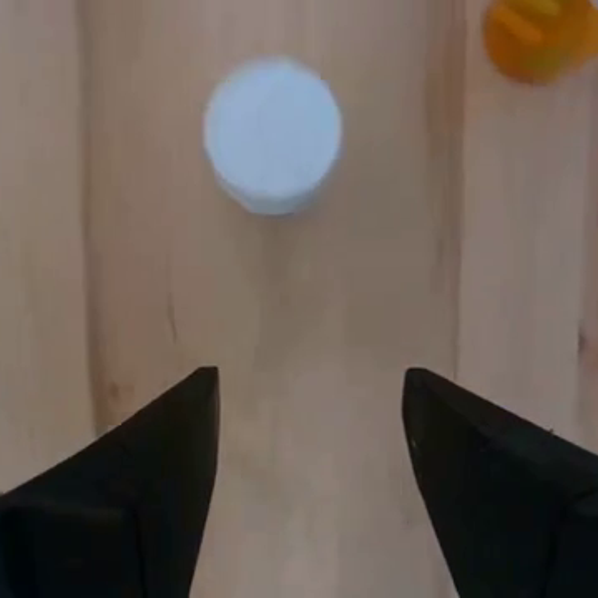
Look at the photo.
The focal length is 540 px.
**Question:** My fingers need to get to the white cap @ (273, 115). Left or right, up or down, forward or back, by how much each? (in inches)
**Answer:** left: 0.4 inches, then up: 2.1 inches, then forward: 1.7 inches

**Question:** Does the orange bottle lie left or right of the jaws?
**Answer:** right

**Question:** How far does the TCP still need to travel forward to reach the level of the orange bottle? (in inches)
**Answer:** 3.3 inches

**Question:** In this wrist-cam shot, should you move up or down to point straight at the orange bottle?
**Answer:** up

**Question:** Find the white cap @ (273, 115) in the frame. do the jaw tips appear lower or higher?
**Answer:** lower

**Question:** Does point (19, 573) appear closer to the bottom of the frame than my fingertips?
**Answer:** yes

